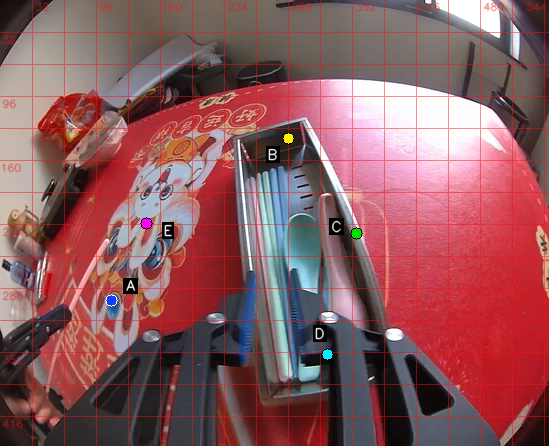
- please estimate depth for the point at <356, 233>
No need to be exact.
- 0.16 metres
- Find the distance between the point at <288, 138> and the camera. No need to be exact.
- 0.26 metres
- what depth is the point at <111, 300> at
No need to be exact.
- 0.23 metres
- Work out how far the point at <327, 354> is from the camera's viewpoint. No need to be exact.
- 0.06 metres
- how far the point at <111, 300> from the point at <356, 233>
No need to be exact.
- 0.32 metres
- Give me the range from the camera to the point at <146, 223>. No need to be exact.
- 0.28 metres
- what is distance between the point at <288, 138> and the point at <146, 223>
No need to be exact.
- 0.24 metres
